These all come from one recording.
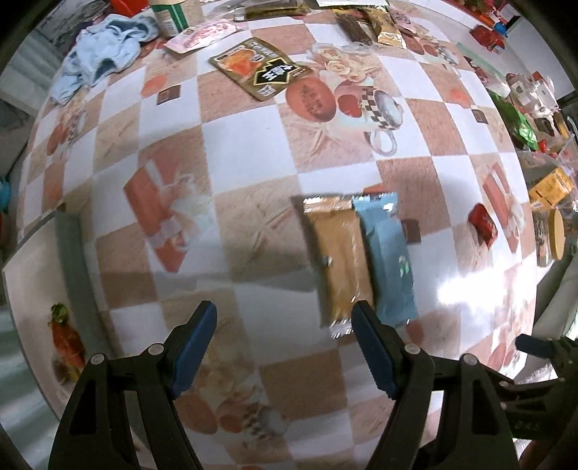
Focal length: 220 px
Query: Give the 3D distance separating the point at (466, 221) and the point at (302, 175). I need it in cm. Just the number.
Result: 16
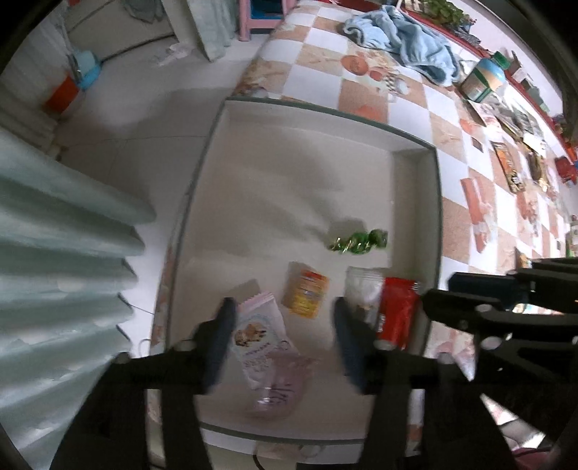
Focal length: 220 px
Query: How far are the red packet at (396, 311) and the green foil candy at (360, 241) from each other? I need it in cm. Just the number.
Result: 7
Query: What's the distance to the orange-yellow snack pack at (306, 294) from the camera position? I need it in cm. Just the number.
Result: 18
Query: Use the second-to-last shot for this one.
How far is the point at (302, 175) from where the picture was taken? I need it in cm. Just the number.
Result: 16
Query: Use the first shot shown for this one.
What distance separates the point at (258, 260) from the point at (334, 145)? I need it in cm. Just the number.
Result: 11
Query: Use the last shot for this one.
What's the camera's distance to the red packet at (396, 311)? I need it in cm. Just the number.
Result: 17
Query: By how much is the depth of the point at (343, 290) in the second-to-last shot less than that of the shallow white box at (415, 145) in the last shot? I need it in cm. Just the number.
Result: 3
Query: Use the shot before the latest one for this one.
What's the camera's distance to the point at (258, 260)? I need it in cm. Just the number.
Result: 16
